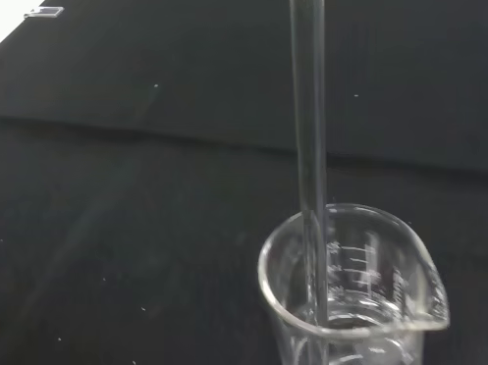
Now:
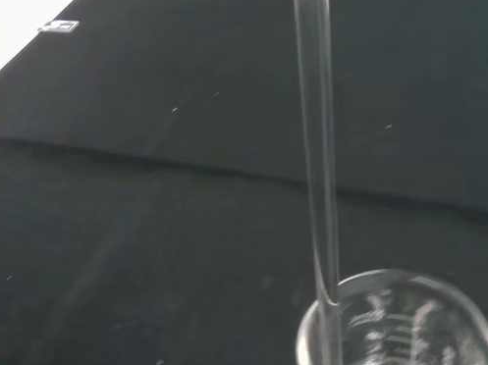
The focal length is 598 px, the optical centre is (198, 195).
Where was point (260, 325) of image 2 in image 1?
[235, 275]
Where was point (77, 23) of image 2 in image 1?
[61, 8]
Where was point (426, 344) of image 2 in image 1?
[378, 275]
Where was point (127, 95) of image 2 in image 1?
[111, 73]
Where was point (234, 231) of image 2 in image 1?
[211, 193]
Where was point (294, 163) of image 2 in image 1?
[268, 130]
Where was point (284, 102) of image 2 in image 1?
[260, 75]
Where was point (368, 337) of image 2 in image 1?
[327, 270]
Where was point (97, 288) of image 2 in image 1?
[83, 249]
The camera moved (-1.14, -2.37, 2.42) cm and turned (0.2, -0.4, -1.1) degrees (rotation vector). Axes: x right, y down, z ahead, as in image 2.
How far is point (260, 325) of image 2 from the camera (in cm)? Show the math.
In image 1: (235, 275)
Lens distortion: small
With the camera's turn undone = (235, 275) rotated by (-0.2, 0.4, 1.1) degrees = (238, 278)
Parallax in y = 278 - 325 = -47 px
Pixels from centre = 278 - 195 = 83 px
Depth = (focal length × move down - pixels from centre × move ahead) / parallax = (598 × (-2.37) - 83 × 2.42) / (-47) = (-1417.26 - 200.86) / (-47) = -1618.12 / (-47) = 34.4 cm
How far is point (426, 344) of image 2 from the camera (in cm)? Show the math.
In image 1: (378, 275)
Lens distortion: small
With the camera's turn undone = (378, 275) rotated by (-0.2, 0.4, 1.1) degrees = (381, 281)
Parallax in y = 281 - 344 = -63 px
Pixels from centre = 281 - 195 = 86 px
Depth = (focal length × move down - pixels from centre × move ahead) / parallax = (598 × (-2.37) - 86 × 2.42) / (-63) = (-1417.26 - 208.12) / (-63) = -1625.38 / (-63) = 25.8 cm
